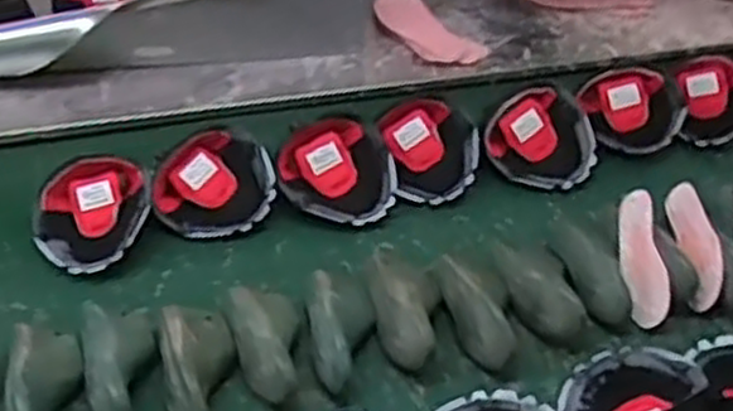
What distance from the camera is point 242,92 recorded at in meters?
1.114

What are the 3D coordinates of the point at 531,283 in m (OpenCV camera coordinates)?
(0.156, 0.073, 0.863)

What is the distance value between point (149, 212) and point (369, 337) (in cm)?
25.3

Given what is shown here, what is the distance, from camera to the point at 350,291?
0.853 meters

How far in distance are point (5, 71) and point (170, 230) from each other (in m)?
0.303

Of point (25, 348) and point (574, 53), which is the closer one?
point (25, 348)

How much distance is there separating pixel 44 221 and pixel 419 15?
531 millimetres

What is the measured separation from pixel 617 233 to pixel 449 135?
211 millimetres

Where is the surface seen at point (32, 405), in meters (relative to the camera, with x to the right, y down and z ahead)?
(-0.268, 0.160, 0.742)

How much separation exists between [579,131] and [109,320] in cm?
54.4

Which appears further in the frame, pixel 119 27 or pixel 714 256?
pixel 119 27

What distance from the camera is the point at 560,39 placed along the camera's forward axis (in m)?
1.198

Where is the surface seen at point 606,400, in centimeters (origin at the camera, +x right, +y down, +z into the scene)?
(20.9, 17.0, 79.0)

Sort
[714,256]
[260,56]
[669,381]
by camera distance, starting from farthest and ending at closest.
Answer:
[260,56]
[714,256]
[669,381]

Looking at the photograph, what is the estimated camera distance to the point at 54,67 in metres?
1.084

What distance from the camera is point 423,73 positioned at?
3.793 ft

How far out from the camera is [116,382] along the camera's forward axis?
0.750 m

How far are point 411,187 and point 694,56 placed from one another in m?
0.402

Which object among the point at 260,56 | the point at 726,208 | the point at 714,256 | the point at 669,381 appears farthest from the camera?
the point at 260,56

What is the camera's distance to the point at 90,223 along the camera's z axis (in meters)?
0.929

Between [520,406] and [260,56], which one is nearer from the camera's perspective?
[520,406]

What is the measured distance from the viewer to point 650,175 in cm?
101.5

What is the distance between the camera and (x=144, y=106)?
109.9 centimetres
